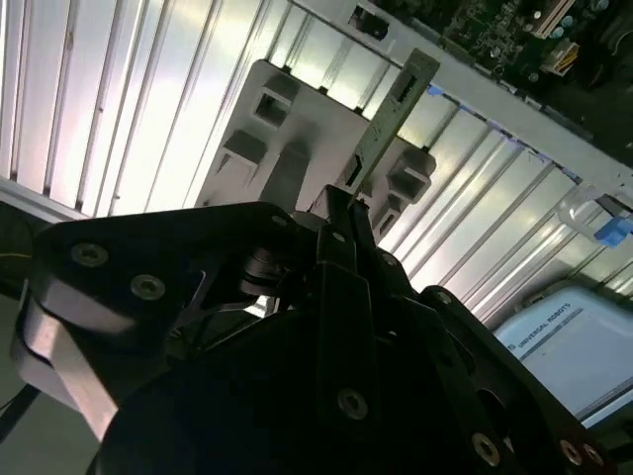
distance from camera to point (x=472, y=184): 41 cm
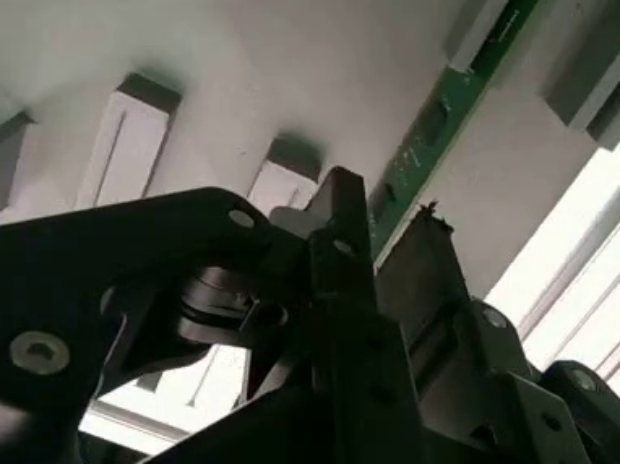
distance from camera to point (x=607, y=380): 24 cm
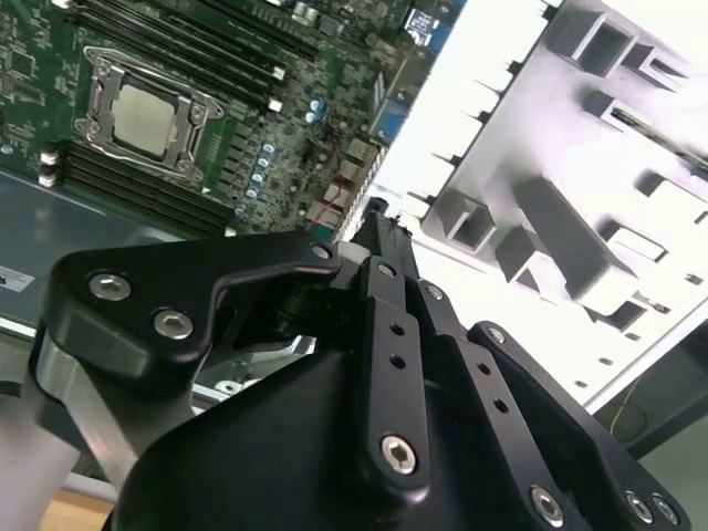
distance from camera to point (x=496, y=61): 32 cm
